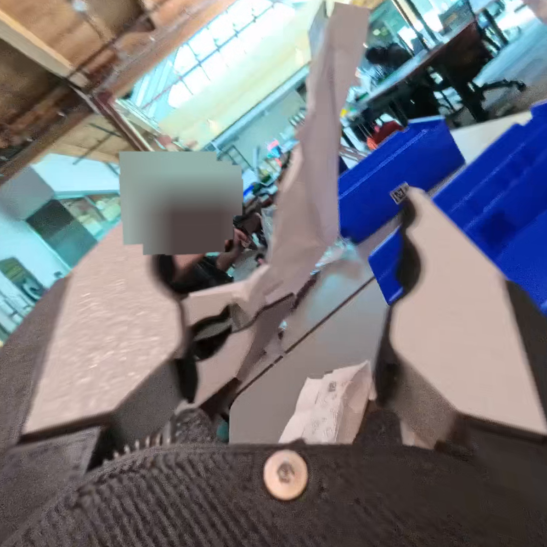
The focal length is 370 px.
Which is the more distant of the bag at (322, 138) and point (138, 372)? -> the bag at (322, 138)
Which is the more distant of point (442, 59) and point (514, 245)? -> point (442, 59)
Which is the more distant of point (3, 25) and point (336, 181)? -> point (3, 25)
Which is the more distant of point (305, 432) and point (316, 188)? -> point (305, 432)
Please estimate how far the bag at (322, 138) lies from point (514, 245). -> 363mm
